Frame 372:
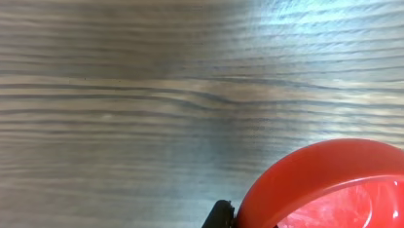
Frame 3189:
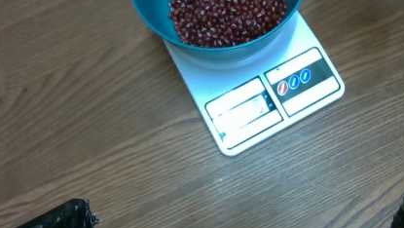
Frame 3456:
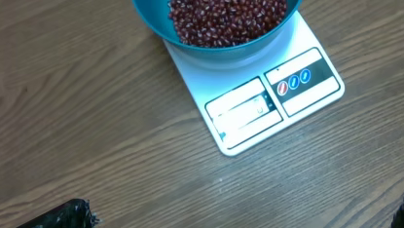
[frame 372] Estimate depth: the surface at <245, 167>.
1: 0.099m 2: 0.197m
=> 2: 0.197m
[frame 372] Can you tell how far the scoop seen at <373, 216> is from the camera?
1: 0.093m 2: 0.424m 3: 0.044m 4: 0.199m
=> 1: 0.093m
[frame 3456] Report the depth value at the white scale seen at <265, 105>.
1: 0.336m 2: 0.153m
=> 1: 0.336m
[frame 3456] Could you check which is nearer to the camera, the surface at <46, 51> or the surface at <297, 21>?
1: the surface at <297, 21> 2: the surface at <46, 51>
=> 1: the surface at <297, 21>
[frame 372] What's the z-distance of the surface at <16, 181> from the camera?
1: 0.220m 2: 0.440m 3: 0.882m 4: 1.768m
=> 1: 0.220m
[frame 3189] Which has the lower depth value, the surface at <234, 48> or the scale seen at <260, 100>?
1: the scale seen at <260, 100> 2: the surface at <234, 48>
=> 2: the surface at <234, 48>
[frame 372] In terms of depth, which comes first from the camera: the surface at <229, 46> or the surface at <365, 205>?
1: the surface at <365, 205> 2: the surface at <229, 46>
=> 1: the surface at <365, 205>
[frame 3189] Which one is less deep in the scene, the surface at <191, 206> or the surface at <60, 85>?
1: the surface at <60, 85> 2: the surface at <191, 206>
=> 2: the surface at <191, 206>
